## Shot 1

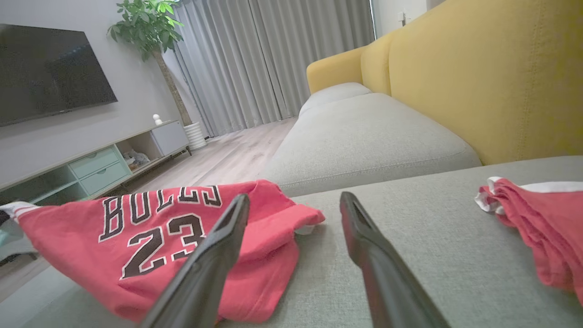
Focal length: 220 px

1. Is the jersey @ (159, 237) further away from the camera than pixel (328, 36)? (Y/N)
N
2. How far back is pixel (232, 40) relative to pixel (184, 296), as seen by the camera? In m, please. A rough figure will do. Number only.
3.2
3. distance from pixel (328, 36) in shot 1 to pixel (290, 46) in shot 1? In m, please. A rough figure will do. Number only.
0.5
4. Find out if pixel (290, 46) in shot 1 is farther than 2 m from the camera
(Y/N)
Y
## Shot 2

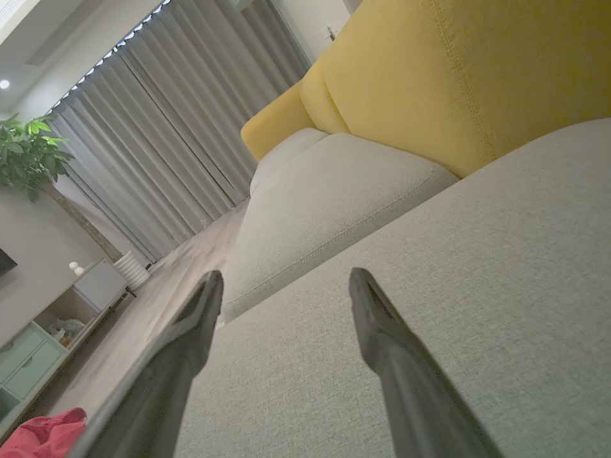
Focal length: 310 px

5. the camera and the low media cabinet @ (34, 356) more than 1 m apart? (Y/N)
Y
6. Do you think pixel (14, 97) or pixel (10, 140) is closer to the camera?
pixel (10, 140)
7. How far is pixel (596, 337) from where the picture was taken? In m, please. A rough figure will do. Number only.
0.2
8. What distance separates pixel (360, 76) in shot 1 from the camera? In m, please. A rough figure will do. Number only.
2.4
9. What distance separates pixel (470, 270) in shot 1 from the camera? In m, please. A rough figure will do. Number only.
0.2
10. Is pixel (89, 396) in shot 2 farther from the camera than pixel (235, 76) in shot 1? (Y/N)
N
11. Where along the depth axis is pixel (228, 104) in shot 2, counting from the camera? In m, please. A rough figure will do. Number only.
3.4
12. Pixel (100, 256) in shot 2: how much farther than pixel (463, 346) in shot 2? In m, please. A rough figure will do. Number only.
3.0
